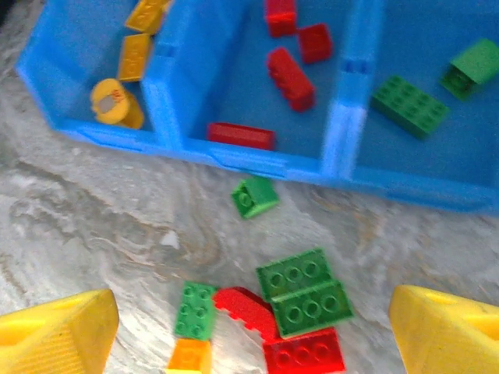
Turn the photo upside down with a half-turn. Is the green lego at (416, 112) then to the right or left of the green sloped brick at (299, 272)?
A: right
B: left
B: left
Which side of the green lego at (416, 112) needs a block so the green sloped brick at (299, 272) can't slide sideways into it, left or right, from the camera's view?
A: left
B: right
A: left
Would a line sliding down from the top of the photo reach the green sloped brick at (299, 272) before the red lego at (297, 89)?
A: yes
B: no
B: no
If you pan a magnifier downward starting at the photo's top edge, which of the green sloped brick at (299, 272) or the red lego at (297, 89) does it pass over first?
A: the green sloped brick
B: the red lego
B: the red lego
